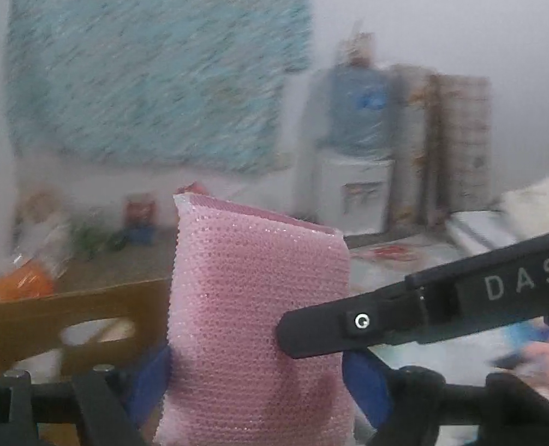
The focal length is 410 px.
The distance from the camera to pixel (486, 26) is 1.8 m.
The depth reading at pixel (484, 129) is 1.8 m.
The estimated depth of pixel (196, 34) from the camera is 1.6 m.
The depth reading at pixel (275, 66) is 1.7 m.
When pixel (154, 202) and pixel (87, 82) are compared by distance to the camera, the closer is pixel (87, 82).
